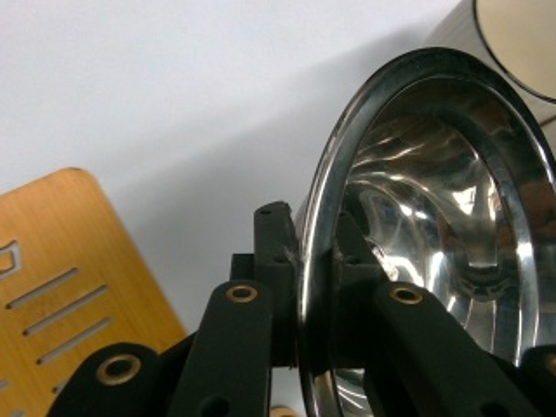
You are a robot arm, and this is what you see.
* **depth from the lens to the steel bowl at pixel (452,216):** 178 mm
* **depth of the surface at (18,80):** 211 mm
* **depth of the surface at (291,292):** 80 mm
